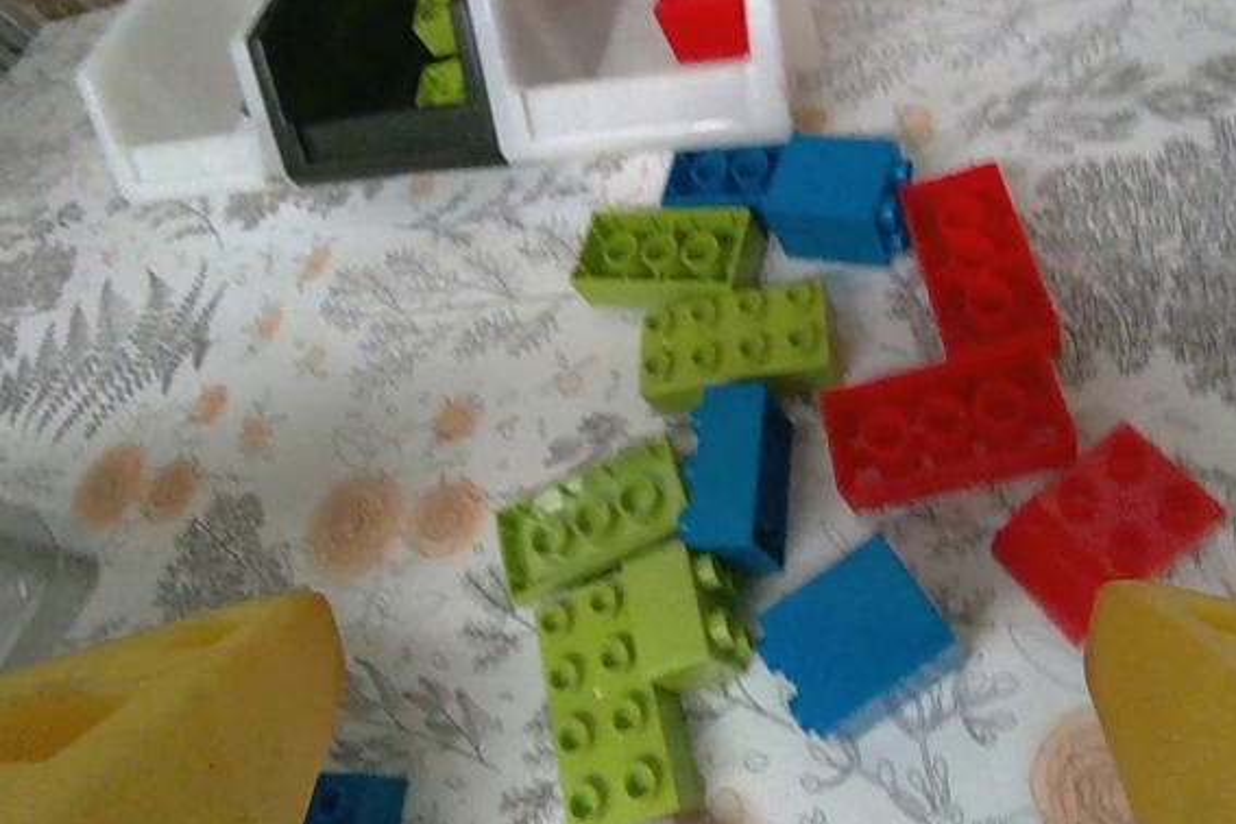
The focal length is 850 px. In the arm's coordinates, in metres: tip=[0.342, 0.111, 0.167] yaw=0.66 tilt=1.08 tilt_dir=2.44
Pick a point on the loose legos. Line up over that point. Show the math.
Loose legos: at (735, 343)
Spot straight below the gripper: (932, 769)
Offset right in the image ~ -0.039 m
Offset up in the image ~ 0.120 m
Image right, in the arm's axes = (cos(yaw), sin(yaw)) = (cos(0.66), sin(0.66)) = (0.790, 0.613)
Image up, in the arm's axes = (-sin(yaw), cos(yaw)) = (-0.613, 0.790)
Move = offset right * image right + offset up * image up = -0.039 * (0.790, 0.613) + 0.120 * (-0.613, 0.790) = (-0.104, 0.071) m
Target = tip + move = (0.342, 0.111) + (-0.104, 0.071) = (0.238, 0.182) m
Distance to move = sqrt((-0.104)**2 + 0.071**2) = 0.126 m
Lined up already (within 0.02 m)? 0.126 >= 0.02, so no
